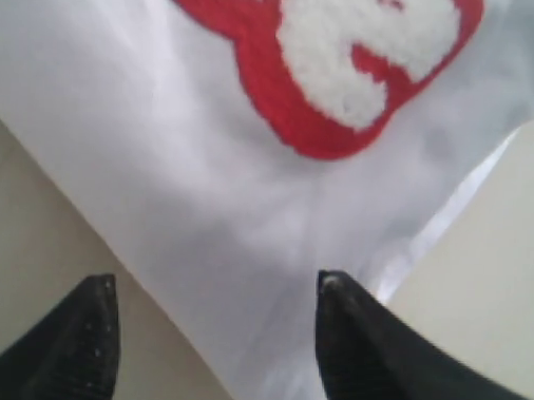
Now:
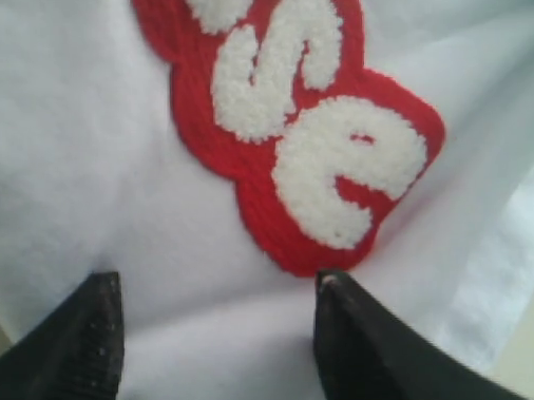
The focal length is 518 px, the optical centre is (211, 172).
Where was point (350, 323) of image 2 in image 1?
on the gripper
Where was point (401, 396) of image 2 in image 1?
on the gripper
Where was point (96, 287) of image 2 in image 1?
on the gripper
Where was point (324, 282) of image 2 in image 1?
on the gripper
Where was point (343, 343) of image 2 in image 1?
on the gripper
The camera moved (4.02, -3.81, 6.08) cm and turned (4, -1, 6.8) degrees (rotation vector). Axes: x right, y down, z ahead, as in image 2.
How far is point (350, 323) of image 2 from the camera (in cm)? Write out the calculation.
Match in image 1: it moves with the camera, so can't triangulate
Depth: about 9.4 cm
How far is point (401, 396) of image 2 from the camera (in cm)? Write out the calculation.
Match in image 1: it moves with the camera, so can't triangulate
Depth: about 7.1 cm
